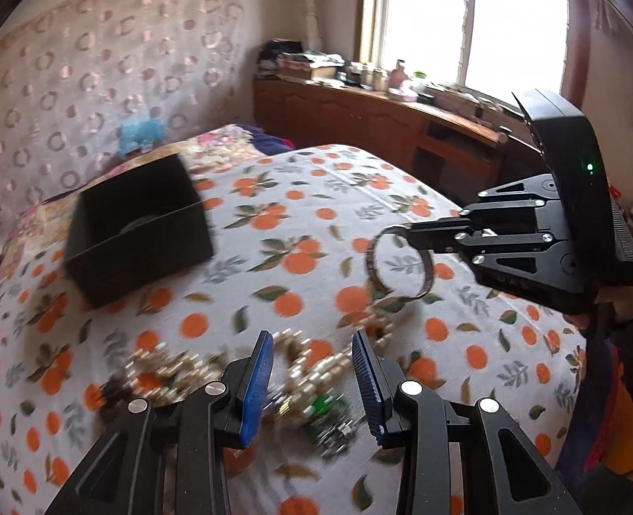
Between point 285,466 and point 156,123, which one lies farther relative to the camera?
point 156,123

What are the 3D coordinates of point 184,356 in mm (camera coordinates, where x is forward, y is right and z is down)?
(151, -88, 65)

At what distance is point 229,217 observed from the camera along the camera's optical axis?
0.856ft

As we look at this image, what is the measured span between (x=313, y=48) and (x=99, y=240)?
209.7cm

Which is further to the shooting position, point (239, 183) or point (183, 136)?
point (183, 136)

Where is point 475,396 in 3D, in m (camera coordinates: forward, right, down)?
(0.143, 0.112, 0.095)

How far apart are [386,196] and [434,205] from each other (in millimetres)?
65

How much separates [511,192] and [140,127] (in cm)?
209.4

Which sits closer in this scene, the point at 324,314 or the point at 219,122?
the point at 324,314

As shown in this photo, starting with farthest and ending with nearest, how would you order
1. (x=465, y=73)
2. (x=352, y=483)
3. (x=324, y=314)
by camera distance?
(x=465, y=73)
(x=324, y=314)
(x=352, y=483)

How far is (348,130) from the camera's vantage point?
1424 millimetres

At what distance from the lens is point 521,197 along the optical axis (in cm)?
15.5

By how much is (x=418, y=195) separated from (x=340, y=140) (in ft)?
4.384

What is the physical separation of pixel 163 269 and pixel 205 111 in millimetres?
2027

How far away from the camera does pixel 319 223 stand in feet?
0.862

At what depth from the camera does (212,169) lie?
3.190 ft

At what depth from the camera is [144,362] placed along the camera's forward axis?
14.1 centimetres

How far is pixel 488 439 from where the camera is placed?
4.7 centimetres

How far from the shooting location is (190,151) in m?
1.126

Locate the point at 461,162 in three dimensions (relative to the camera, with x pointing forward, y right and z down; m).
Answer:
(1.034, 0.660, -0.441)

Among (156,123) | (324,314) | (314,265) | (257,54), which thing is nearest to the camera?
(324,314)

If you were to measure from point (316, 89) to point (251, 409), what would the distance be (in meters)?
1.755

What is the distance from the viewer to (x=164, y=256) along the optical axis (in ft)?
0.610
